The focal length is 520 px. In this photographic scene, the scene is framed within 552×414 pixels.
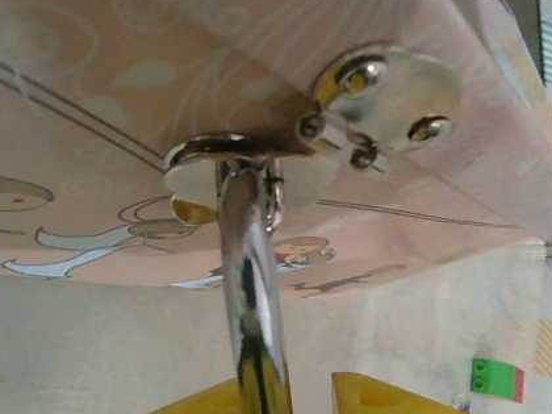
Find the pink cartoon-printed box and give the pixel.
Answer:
(122, 7)

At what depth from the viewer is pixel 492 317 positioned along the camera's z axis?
0.54 metres

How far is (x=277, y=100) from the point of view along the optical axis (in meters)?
0.06

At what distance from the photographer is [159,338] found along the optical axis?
0.626 ft

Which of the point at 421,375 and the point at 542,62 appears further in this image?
the point at 542,62

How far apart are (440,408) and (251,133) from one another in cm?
4.8

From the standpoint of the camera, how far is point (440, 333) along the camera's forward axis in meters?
0.42

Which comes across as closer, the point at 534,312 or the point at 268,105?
the point at 268,105

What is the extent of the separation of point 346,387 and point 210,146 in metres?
0.04

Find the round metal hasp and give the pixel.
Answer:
[391, 100]

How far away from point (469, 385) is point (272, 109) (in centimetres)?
48.0

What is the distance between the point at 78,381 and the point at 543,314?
79.2cm

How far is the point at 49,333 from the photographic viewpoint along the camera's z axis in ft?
0.52

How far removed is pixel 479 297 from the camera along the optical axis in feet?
1.64

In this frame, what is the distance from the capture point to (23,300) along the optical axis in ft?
0.50

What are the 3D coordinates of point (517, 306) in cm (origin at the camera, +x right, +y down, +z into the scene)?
(29.9, 12.4, 62.6)

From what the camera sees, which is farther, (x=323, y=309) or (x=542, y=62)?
(x=542, y=62)

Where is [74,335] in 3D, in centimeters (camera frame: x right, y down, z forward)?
(-6.3, 4.1, 16.5)

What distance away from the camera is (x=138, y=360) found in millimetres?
183
